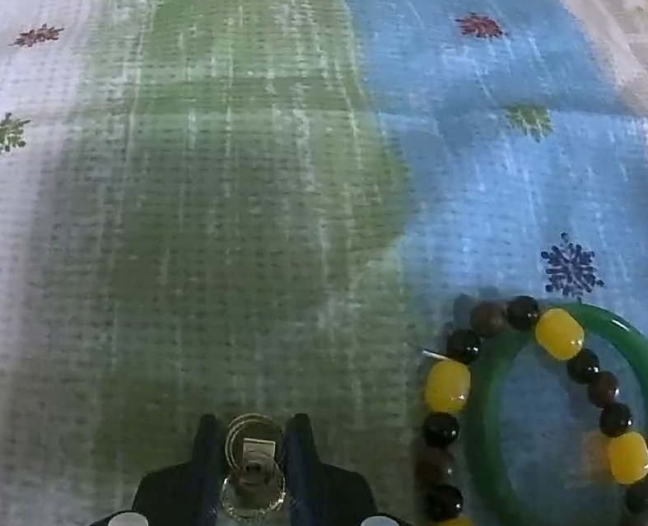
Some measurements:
At what distance from the camera does the surface at (70,53) appear?
[A] 296 millimetres
[B] 167 millimetres
[C] 524 millimetres
Answer: [B]
What's the spatial distance between the surface at (316,295) and the surface at (323,409)?
[A] 31 millimetres
[B] 46 millimetres
Answer: [A]
I want to know how far the surface at (316,295) is from the camera.
[A] 264 millimetres
[B] 136 millimetres
[C] 36 millimetres
[D] 70 millimetres
Answer: [B]
Tell me the distance from the camera to the surface at (569,520).
[A] 231 millimetres
[B] 117 millimetres
[C] 59 millimetres
Answer: [B]
What's the camera depth reading for the surface at (256,148)?
[A] 44 millimetres
[B] 295 millimetres
[C] 82 millimetres
[D] 156 millimetres
Answer: [D]
Which of these two is further from the camera: the surface at (14,85), the surface at (323,409)?
[A] the surface at (323,409)
[B] the surface at (14,85)
Answer: [B]
Can you tell how far the surface at (569,273) is from the camera?
[A] 150 millimetres
[B] 80 millimetres
[C] 42 millimetres
[D] 22 millimetres
Answer: [A]
Find the distance between the surface at (569,273) and the surface at (70,53).
[A] 196 millimetres
[B] 75 millimetres
[C] 121 millimetres
[D] 315 millimetres
Answer: [A]
